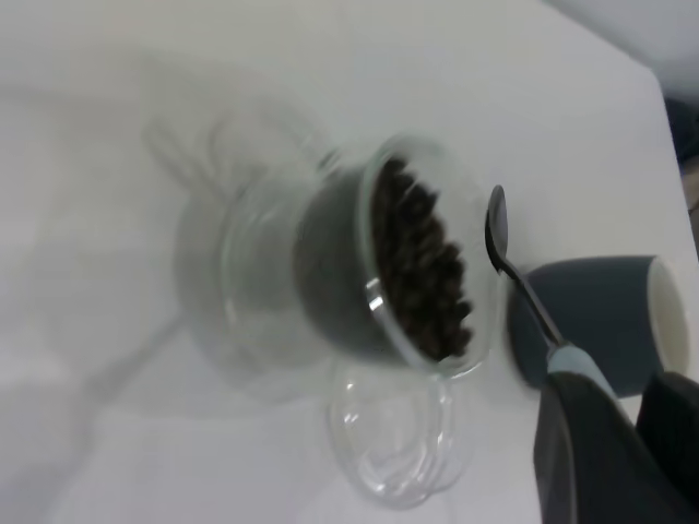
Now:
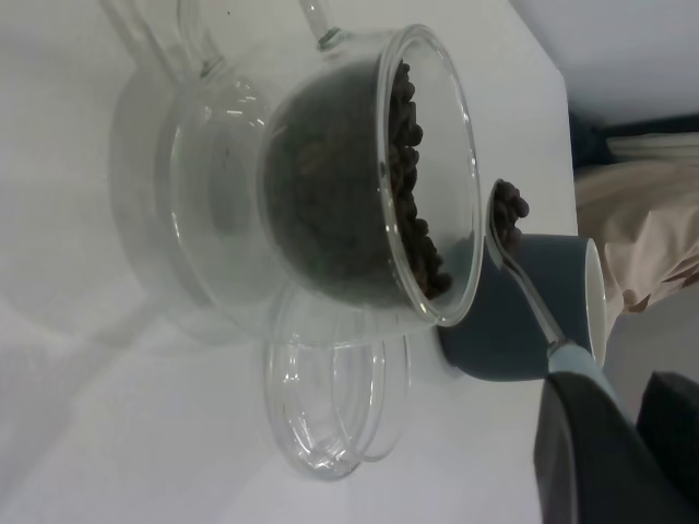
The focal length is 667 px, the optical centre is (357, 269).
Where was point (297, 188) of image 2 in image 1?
[310, 281]
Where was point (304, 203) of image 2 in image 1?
[317, 293]
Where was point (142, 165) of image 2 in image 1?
[200, 271]
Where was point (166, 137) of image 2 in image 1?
[219, 244]
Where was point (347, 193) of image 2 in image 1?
[344, 285]
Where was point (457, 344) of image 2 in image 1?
[528, 372]
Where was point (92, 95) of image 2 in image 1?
[155, 228]
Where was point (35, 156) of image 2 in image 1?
[115, 285]
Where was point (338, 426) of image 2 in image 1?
[404, 460]
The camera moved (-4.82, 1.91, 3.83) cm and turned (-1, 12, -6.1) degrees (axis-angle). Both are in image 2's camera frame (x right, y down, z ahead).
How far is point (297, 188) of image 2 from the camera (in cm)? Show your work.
In image 1: (310, 281)
Lens distortion: small
Without the rotation = (310, 281) rotated by (1, -12, 6.1) degrees = (165, 257)
Disparity in x = 165 - 297 = -132 px
Pixels from centre = 165 - 357 = -192 px
Depth = (focal length * move right - pixels from centre * move ahead) / disparity = (667 * (-4.82) - (-192) * 3.83) / (-132) = (-3214.94 - (-735.36)) / (-132) = -2479.58 / (-132) = 18.8 cm
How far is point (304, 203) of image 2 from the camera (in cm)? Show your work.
In image 1: (317, 293)
Lens distortion: small
Without the rotation = (317, 293) rotated by (1, -12, 6.1) degrees = (171, 270)
Disparity in x = 171 - 304 = -133 px
Pixels from centre = 171 - 357 = -186 px
Depth = (focal length * move right - pixels from centre * move ahead) / disparity = (667 * (-4.82) - (-186) * 3.83) / (-133) = (-3214.94 - (-712.38)) / (-133) = -2502.56 / (-133) = 18.8 cm
